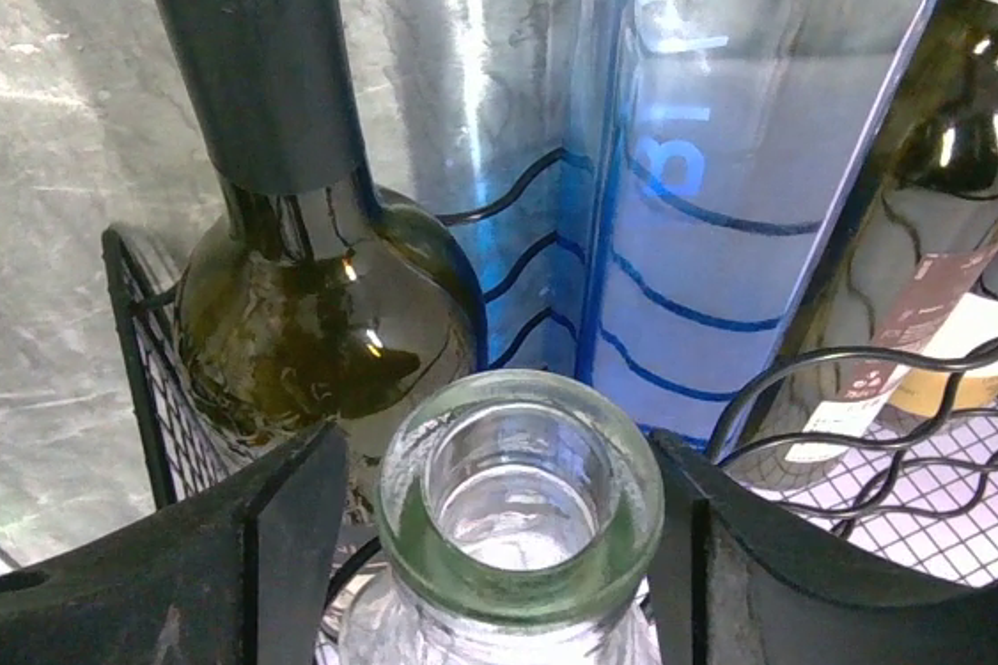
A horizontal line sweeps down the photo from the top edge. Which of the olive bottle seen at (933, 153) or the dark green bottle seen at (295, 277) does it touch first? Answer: the olive bottle
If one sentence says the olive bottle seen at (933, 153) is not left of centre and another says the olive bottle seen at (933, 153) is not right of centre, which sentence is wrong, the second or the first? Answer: the second
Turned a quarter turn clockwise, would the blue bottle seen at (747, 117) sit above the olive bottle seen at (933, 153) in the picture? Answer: yes
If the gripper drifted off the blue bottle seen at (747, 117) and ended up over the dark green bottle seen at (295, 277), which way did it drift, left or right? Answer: left
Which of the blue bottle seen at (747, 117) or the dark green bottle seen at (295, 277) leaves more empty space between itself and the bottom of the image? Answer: the blue bottle
